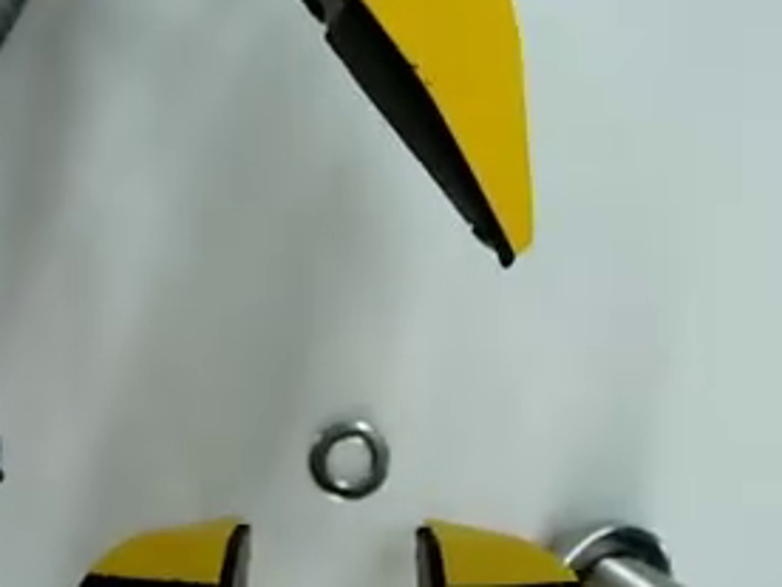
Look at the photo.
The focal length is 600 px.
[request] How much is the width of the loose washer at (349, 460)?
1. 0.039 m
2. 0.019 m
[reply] 2
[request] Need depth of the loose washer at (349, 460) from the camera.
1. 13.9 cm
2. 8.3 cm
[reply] 1
